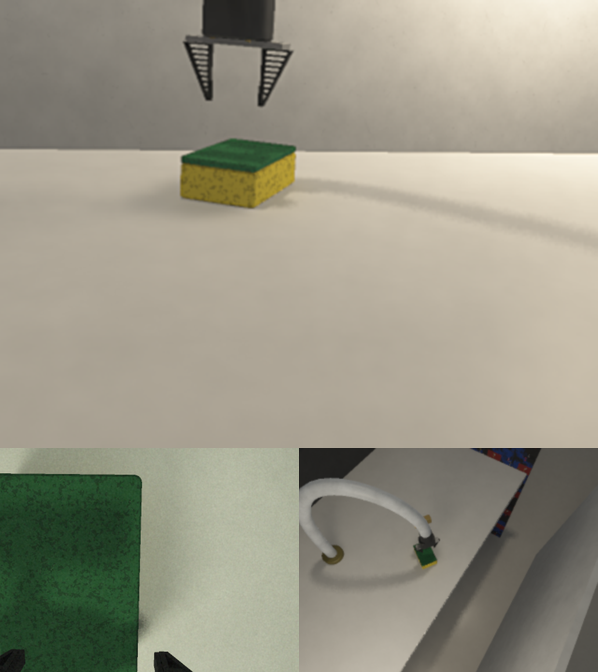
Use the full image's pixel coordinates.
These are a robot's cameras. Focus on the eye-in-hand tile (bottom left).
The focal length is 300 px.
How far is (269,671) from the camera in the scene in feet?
0.687

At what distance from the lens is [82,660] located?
153 mm

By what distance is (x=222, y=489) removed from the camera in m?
0.180

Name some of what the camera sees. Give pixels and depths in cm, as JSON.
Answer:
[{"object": "sponge", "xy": [68, 575], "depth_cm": 14.3}]

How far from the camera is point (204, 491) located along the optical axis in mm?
179

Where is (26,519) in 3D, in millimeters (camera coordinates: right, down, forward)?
(-57, -18, 135)

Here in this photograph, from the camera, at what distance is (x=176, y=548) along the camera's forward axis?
0.605ft

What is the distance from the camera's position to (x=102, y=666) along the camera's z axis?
155 mm

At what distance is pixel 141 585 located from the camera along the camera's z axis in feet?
0.614

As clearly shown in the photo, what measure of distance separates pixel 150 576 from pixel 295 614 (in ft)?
0.313

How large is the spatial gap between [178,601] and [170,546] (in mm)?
35

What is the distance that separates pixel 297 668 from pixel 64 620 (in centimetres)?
15.8

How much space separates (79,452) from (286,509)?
0.124 metres

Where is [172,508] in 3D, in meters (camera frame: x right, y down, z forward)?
(0.013, -0.030, 0.179)

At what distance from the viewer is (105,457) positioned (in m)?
0.169
